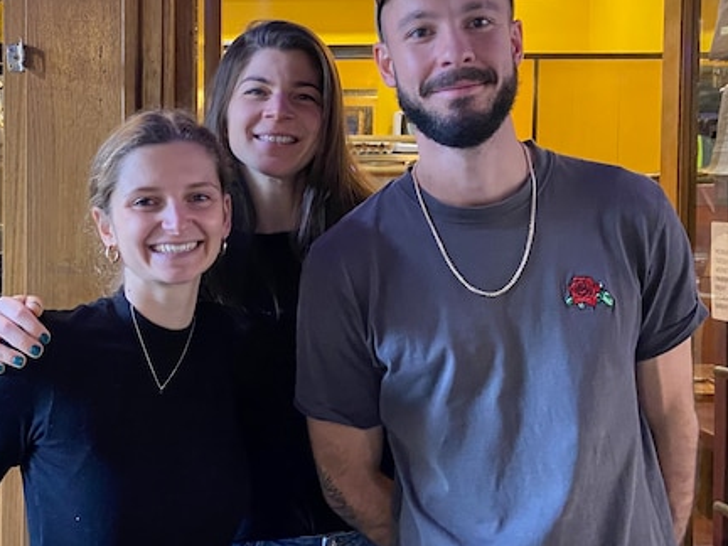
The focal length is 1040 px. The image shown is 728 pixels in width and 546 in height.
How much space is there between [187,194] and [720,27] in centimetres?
149

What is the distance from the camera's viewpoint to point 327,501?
1.29 meters

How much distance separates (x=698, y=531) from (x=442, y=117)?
1.52 meters

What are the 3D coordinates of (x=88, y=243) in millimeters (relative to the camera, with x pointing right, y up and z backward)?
(-410, 44, -1509)

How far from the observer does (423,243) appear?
119 cm

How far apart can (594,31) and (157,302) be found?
5.77m

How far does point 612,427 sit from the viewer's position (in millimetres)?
1151

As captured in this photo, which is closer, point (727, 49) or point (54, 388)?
point (54, 388)

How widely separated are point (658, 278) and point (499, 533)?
0.34m

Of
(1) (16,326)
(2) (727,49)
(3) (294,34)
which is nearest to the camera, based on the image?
(1) (16,326)

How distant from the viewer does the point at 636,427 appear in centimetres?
118

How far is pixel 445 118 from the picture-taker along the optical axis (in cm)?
117

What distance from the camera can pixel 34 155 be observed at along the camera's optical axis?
1.51m

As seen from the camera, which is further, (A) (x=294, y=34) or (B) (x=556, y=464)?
(A) (x=294, y=34)

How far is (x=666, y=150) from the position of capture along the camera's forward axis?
2348mm

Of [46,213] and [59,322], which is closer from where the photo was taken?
[59,322]

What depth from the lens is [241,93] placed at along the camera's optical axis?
1.46 metres

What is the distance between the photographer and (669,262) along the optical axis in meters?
1.23

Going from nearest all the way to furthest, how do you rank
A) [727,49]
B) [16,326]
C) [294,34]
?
[16,326]
[294,34]
[727,49]

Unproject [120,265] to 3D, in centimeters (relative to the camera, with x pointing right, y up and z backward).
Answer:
(-31, 1, -128)

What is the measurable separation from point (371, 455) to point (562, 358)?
0.84ft

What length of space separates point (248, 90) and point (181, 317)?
439 mm

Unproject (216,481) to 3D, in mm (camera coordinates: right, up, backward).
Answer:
(-161, -227, -1117)
